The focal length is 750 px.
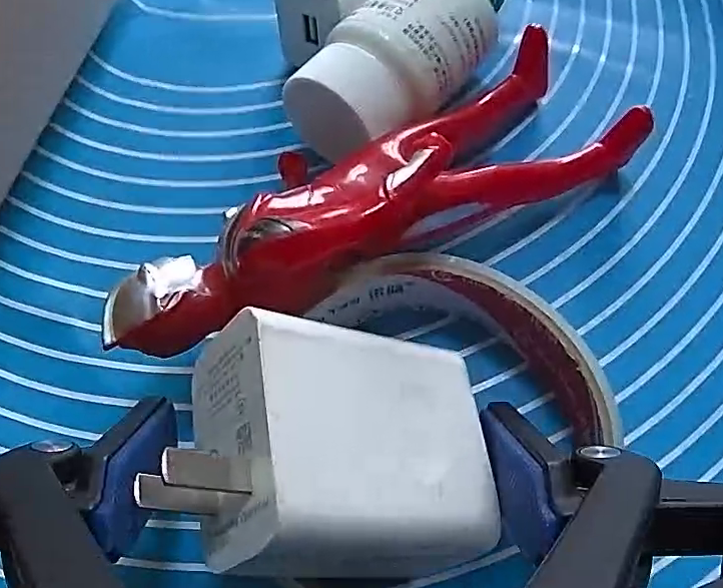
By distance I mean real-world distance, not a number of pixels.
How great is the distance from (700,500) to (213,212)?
15.3 centimetres

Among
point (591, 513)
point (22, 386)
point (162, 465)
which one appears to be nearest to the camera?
point (591, 513)

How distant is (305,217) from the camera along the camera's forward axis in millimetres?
157

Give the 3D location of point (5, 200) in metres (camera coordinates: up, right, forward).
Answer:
(0.028, -0.109, 0.210)

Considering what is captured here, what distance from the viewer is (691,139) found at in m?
0.215

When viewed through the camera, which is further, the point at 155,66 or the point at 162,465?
the point at 155,66

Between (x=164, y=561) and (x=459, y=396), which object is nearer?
(x=459, y=396)

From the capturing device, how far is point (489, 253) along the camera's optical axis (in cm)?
19.6

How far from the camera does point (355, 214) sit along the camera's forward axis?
16.2 cm

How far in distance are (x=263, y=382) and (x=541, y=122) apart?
0.142 m

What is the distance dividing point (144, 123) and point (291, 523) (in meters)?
0.160

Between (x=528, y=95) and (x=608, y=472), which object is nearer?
(x=608, y=472)

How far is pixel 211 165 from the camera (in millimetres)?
215

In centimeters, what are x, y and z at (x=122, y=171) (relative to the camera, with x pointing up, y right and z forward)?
(3.6, -7.1, 21.5)

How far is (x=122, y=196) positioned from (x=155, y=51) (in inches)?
2.53

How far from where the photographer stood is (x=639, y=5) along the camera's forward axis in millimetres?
250

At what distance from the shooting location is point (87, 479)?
0.323ft

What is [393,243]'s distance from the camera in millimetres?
174

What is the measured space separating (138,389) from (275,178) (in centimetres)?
7.2

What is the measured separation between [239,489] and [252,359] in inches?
0.81

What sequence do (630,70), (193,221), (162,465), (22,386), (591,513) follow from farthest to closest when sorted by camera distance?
(630,70)
(193,221)
(22,386)
(162,465)
(591,513)

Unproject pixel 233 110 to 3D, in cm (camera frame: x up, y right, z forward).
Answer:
(5.7, -4.0, 22.6)

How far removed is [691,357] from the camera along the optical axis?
178 millimetres
